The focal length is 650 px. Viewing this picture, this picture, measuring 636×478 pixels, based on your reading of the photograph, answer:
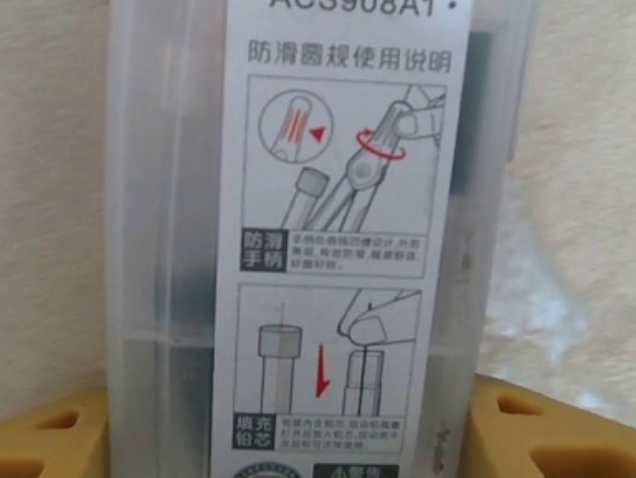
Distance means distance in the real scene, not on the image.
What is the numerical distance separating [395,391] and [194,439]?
0.024m

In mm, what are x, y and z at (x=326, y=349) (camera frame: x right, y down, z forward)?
(1, 12, 72)

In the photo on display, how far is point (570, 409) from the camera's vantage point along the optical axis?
3.27 inches

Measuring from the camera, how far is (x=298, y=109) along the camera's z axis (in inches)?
2.46

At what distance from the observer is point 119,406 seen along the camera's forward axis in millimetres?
76

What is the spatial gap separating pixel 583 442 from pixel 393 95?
45 mm

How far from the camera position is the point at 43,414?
0.081 m

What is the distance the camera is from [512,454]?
7.3 centimetres

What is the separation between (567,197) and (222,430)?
62mm

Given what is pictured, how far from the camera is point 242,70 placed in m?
0.061

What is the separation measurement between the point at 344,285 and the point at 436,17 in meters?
0.029

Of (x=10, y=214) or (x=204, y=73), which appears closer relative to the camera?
(x=204, y=73)

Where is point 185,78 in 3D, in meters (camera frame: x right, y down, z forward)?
(-0.013, -0.016, 0.063)

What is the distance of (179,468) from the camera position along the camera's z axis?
78 mm

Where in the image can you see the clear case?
(314, 116)

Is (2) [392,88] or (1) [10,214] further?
(1) [10,214]

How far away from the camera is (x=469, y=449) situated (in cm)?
8.2
